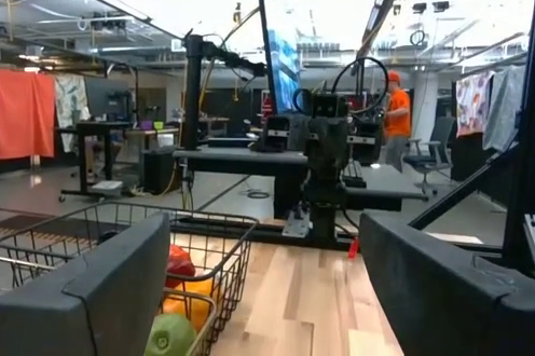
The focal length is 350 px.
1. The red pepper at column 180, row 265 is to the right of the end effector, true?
No.
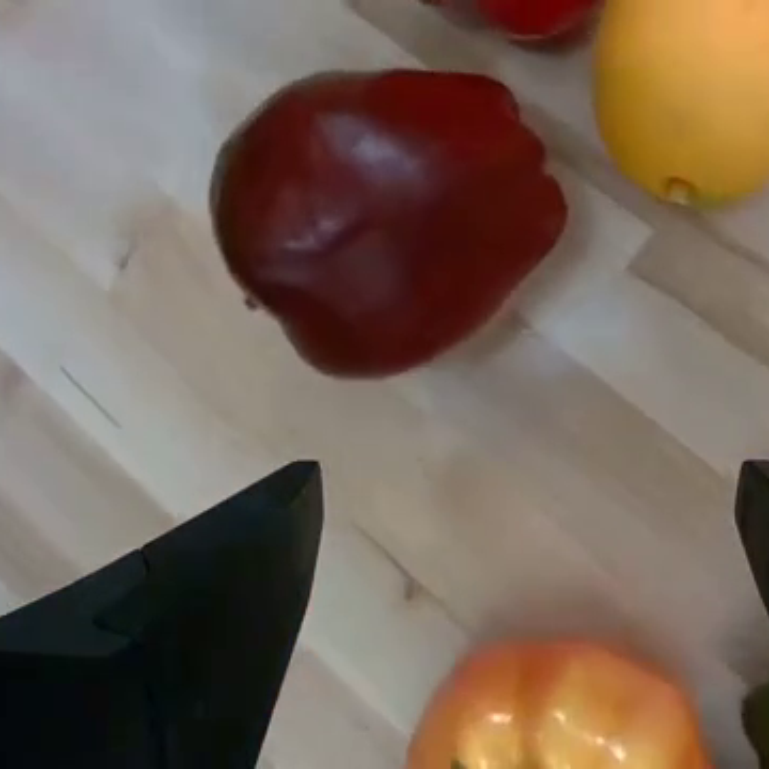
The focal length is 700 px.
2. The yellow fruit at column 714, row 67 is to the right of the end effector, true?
Yes.
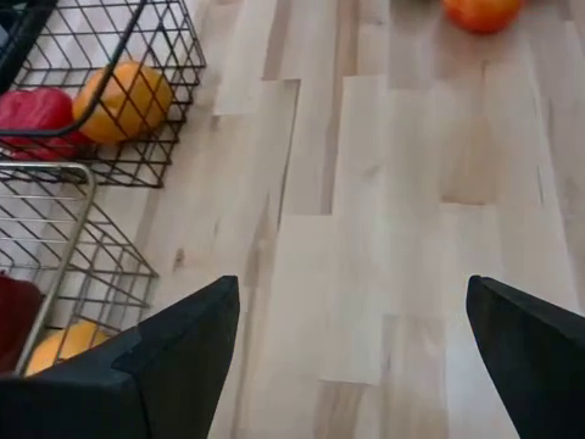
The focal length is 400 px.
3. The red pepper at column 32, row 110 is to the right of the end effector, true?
No.
